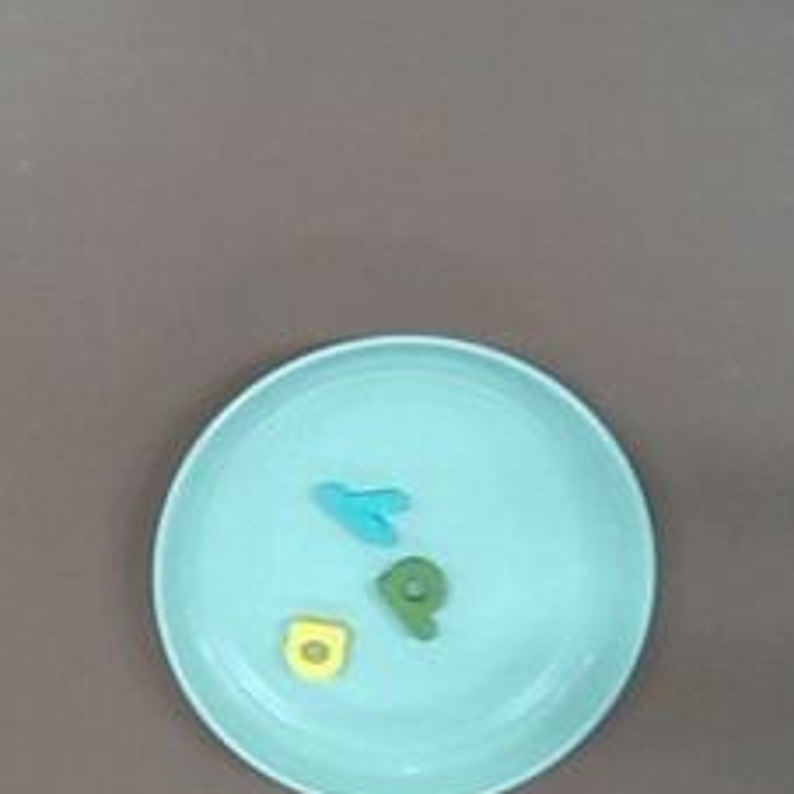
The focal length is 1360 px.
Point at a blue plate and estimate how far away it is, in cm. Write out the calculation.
Pixel: (407, 571)
Edge pixels: (155, 573), (652, 573)
Size in the image = 652 − 155 = 497 px
Actual size ≈ 19.8 cm
Depth = focal length × actual size / size in the image = 1360 × 19.8 / 497 = 54.2 cm
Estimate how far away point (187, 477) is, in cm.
53.5
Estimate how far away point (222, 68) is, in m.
0.526
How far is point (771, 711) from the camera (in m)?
0.568
